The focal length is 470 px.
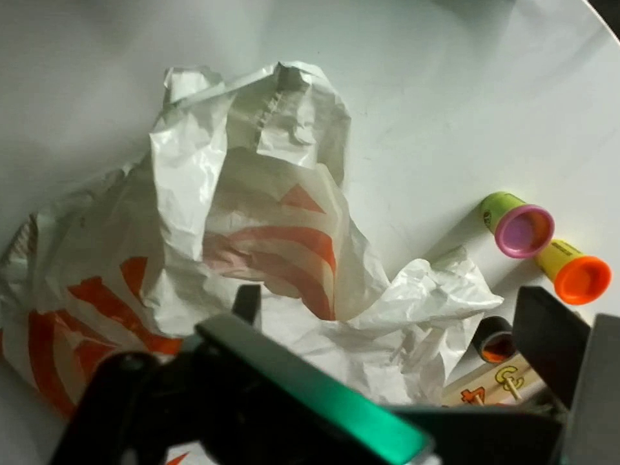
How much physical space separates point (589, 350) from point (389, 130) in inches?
13.91

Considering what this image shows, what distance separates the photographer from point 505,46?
1.348 ft

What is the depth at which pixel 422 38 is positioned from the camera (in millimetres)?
404

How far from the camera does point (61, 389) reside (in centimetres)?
49.9

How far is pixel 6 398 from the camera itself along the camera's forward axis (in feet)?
1.74

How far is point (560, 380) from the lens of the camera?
13.7 centimetres

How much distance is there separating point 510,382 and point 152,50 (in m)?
0.55

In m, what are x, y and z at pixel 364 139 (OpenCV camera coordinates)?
(0.050, -0.086, 0.441)

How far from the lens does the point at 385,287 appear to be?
1.457 ft

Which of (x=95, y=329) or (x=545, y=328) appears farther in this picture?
(x=95, y=329)

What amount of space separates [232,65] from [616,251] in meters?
0.44

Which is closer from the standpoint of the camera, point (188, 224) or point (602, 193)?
point (188, 224)

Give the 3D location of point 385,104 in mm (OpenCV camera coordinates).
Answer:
(68, -115, 428)

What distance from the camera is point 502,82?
1.396ft

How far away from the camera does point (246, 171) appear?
431mm

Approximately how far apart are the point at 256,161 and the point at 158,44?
12.4cm

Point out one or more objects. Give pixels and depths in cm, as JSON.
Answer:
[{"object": "black cup", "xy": [495, 339], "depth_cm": 55.2}, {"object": "table", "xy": [423, 190], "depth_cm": 47.1}, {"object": "wooden peg board", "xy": [495, 384], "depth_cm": 60.8}]

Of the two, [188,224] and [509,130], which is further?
[509,130]
